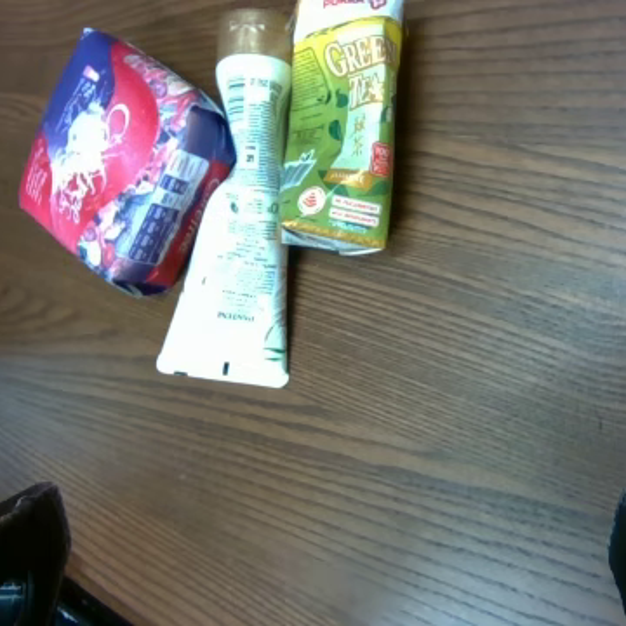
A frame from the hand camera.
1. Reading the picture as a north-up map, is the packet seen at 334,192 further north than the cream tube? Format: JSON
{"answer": "yes"}
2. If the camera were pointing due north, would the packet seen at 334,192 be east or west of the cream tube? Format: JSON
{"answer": "east"}
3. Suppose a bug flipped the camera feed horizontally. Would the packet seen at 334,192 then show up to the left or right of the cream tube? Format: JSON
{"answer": "left"}
